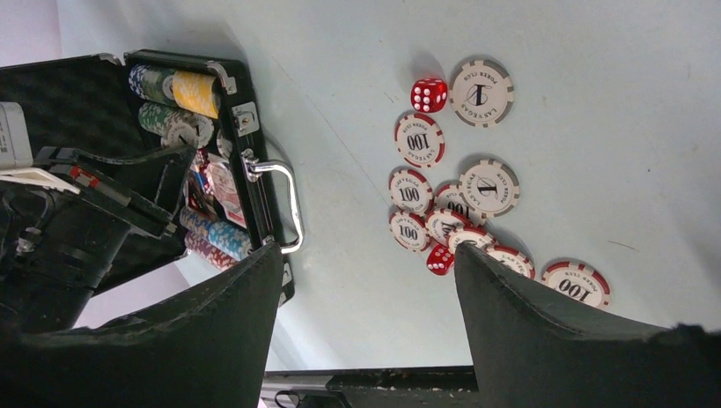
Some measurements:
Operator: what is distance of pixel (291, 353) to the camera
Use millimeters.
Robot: 620 mm.
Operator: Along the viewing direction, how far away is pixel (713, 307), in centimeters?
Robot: 19.5 cm.
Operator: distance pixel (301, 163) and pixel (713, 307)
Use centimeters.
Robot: 31.6 cm.
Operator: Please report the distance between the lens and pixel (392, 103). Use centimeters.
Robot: 26.9 cm.
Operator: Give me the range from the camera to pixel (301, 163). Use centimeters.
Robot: 37.1 cm.
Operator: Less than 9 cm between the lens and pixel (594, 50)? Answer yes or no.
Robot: No.
